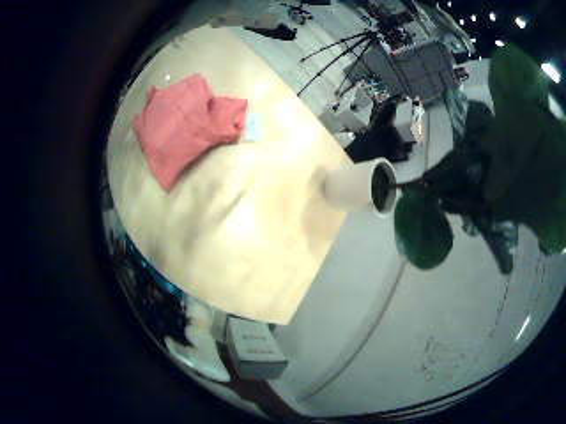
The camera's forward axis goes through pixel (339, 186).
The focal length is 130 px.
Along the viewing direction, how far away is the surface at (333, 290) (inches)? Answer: 31.7 inches.
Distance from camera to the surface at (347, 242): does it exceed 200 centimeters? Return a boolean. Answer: False
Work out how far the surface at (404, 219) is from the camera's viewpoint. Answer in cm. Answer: 17.6 centimeters.
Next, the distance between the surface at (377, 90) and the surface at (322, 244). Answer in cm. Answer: 184.1 centimeters.
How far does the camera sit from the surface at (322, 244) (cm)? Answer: 49.4 centimeters.
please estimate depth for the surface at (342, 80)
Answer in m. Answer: 1.664 meters.
